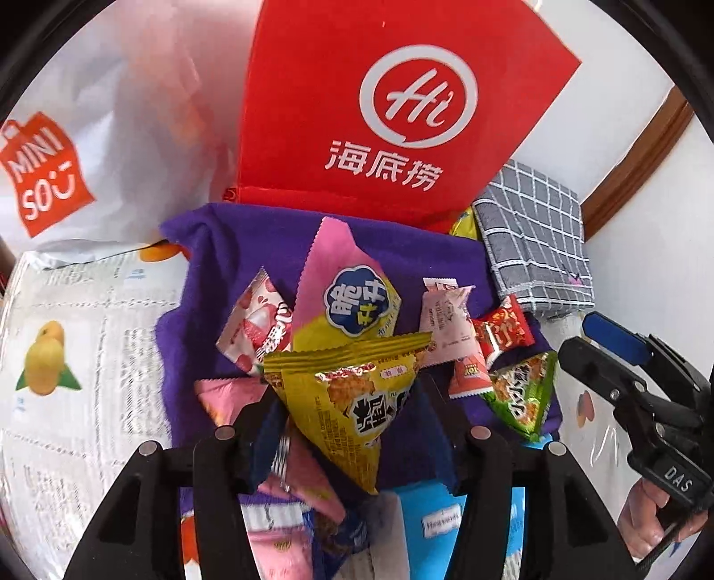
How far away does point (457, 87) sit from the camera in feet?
0.42

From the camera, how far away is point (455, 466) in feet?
0.21

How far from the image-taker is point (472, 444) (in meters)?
0.07

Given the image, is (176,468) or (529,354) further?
(529,354)

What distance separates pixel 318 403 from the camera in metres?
0.10

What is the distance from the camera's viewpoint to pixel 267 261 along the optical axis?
216 mm

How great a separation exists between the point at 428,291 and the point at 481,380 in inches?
3.88

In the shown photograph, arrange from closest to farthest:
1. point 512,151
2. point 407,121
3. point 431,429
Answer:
point 431,429 → point 407,121 → point 512,151

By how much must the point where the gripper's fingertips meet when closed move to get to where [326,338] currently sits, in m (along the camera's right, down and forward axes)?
(-0.014, -0.019, 0.016)

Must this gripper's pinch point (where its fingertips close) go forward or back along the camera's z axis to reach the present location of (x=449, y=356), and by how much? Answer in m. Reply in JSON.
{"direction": "forward", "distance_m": 0.078}

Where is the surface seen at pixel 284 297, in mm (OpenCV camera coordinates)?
(-54, -10, 209)

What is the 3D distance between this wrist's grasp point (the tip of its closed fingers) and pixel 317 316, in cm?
4.1

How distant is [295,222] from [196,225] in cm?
8.1

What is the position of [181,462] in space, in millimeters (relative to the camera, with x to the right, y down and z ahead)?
(-53, 47, 63)

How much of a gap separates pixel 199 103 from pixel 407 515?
302 mm

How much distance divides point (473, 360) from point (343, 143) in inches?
7.79

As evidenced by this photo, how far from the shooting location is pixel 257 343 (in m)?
0.17

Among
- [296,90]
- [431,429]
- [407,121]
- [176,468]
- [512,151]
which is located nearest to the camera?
[176,468]

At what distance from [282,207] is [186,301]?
0.11 metres

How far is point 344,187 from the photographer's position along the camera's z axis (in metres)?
0.21

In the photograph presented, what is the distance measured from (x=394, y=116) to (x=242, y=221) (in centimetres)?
13.9

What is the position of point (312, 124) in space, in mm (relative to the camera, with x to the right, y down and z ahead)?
(-27, -124, 152)

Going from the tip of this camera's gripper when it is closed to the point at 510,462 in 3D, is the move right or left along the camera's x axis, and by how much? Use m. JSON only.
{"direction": "right", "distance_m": 0.044}

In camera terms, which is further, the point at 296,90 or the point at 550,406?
the point at 550,406

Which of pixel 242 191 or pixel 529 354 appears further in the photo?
pixel 529 354

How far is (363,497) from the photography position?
139 millimetres

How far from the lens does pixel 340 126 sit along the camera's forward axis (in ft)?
0.51
